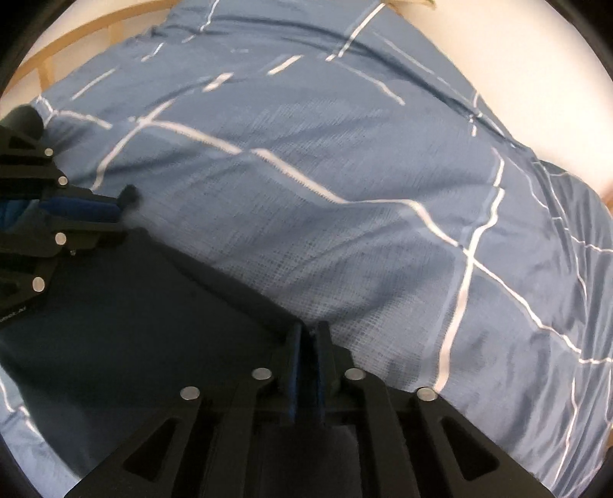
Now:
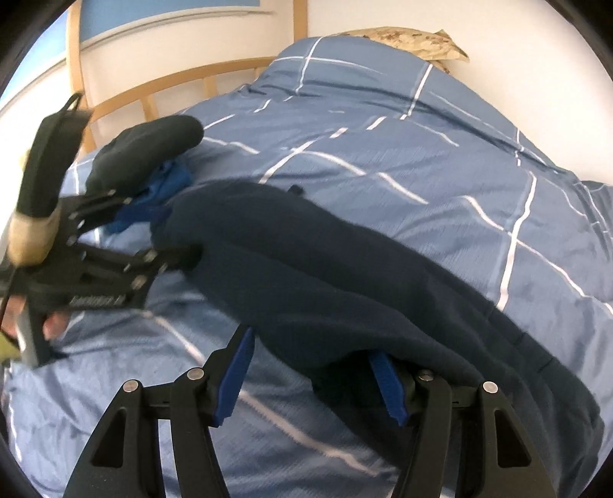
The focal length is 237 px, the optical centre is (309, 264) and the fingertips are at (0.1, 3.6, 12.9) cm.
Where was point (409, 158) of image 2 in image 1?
[319, 120]
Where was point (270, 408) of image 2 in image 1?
out of view
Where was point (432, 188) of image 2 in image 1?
[352, 171]
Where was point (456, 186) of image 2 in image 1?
[394, 169]
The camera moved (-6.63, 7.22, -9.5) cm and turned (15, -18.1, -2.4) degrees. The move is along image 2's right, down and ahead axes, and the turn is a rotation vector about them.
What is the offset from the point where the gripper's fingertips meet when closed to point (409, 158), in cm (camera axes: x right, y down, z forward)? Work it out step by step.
In image 1: (319, 120)
Lens distortion: too large to triangulate
Depth ≈ 27.5 cm
Right of the camera ≈ 13.4 cm
Down from the camera ≈ -14.1 cm
Offset = (right, down, depth) − fingertips = (13.4, -14.1, 27.5) − (0.1, 3.6, 12.9) = (13.3, -17.7, 14.6) cm
Is that point where the fingertips would close? no
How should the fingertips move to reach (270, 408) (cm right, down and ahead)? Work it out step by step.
In image 1: out of view, so can't triangulate
Depth ≈ 12.6 cm
Right of the camera ≈ -2.4 cm
Down from the camera ≈ 9.0 cm
Offset = (right, down, depth) − fingertips = (-2.4, 9.0, 12.6) − (0.1, 3.6, 12.9) = (-2.5, 5.4, -0.3) cm
Is that point where the fingertips would close? no
